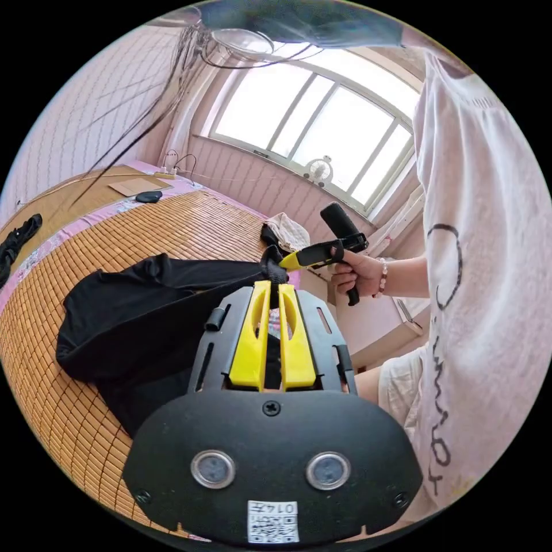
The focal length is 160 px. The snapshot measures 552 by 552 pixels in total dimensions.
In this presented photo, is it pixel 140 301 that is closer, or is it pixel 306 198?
pixel 140 301

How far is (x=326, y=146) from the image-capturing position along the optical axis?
1.35 m

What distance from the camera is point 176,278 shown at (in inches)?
18.19

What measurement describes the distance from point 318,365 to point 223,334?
0.158ft

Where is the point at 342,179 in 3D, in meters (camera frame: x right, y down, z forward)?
(0.732, -1.160, 1.560)

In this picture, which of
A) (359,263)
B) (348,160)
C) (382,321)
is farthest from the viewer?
(348,160)

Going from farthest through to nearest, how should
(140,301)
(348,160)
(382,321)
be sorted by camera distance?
(348,160), (382,321), (140,301)

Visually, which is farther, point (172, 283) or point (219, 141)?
point (219, 141)

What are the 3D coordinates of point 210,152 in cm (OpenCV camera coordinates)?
(-77.9, -146.9, 140.0)

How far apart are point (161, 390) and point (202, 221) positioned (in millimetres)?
793

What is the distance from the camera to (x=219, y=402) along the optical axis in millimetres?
46

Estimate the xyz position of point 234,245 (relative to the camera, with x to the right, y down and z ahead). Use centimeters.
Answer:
(-21.3, -17.5, 76.5)

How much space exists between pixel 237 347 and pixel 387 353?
149.6 centimetres

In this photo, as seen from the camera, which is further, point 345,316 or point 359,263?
point 345,316

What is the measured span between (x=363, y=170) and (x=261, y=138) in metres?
1.23

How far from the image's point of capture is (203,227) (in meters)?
0.74

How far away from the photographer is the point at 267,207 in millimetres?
1773

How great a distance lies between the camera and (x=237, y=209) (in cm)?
109.7

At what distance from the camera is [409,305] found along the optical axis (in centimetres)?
93.5

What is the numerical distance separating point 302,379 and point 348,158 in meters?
2.08

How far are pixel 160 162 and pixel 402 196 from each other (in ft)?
9.16

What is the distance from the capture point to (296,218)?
1793 mm

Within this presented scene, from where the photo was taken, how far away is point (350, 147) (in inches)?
51.41
